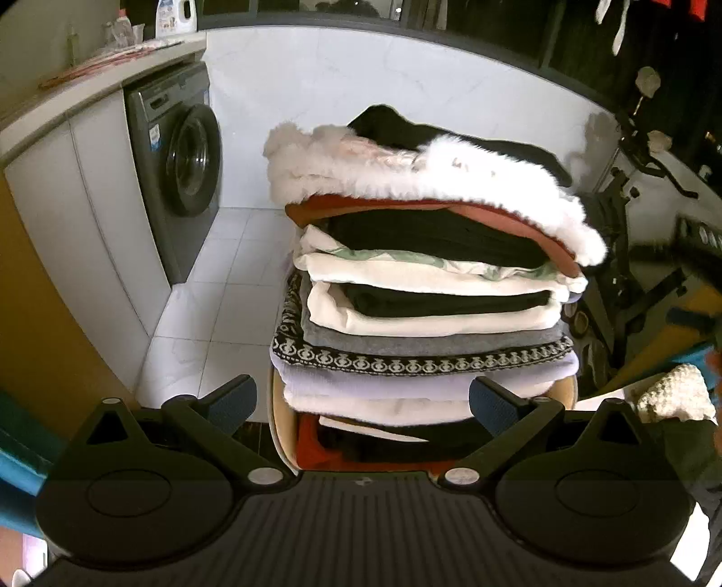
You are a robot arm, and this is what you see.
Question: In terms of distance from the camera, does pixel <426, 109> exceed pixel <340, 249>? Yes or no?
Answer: Yes

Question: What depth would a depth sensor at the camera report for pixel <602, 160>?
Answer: 1.47 metres

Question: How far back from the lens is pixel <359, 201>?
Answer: 0.34 metres

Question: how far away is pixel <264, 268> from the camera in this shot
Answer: 1.37 metres

